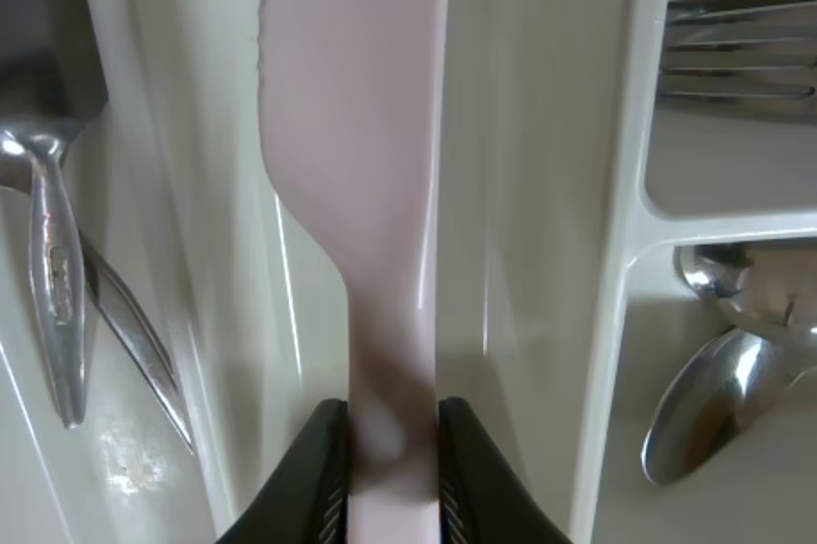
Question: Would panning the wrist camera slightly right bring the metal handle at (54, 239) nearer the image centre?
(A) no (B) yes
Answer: A

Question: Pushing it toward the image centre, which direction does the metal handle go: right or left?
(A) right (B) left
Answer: A

